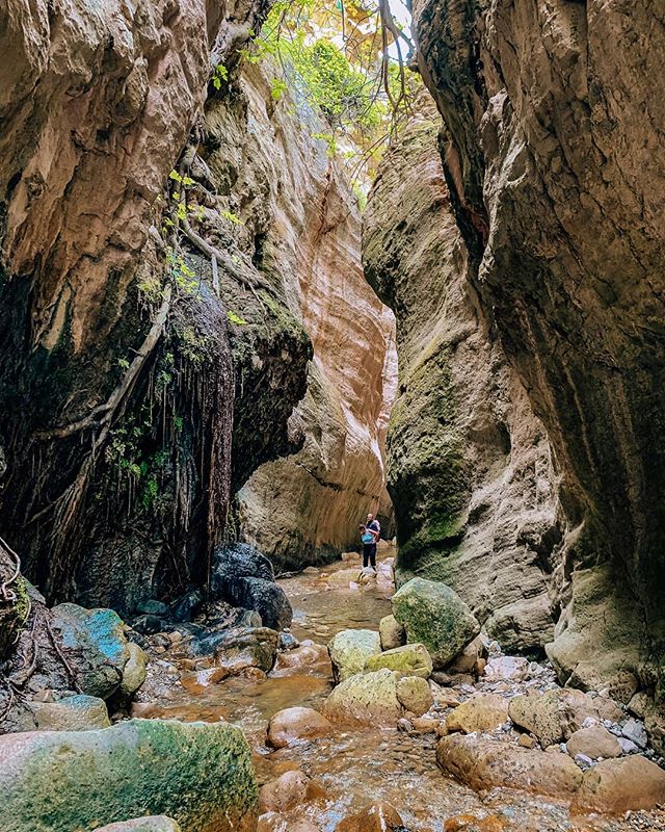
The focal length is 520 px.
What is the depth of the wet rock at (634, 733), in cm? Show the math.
Opposite edges: (623, 725), (647, 743)
Actual size: about 16.5 cm
Size in the image = sqrt((647 - 623)^2 + (743 - 725)^2) = 30 px
Depth = focal length * actual size / size in the image = 520 * 16.5 / 30 = 286.0 cm
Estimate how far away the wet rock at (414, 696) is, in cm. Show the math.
Opposite edges: (416, 676), (416, 717)
Actual size: about 30.7 cm
Size in the image = 717 - 676 = 41 px
Depth = focal length * actual size / size in the image = 520 * 30.7 / 41 = 389.4 cm
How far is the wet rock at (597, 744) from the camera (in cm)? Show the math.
Opposite edges: (566, 746), (618, 740)
Actual size: about 28.7 cm
Size in the image = sqrt((618 - 566)^2 + (746 - 740)^2) = 52 px
Depth = focal length * actual size / size in the image = 520 * 28.7 / 52 = 287.0 cm
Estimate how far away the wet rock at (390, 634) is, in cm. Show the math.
Opposite edges: (387, 615), (395, 648)
Actual size: about 32.5 cm
Size in the image = sqrt((395 - 387)^2 + (648 - 615)^2) = 34 px
Depth = focal length * actual size / size in the image = 520 * 32.5 / 34 = 497.1 cm
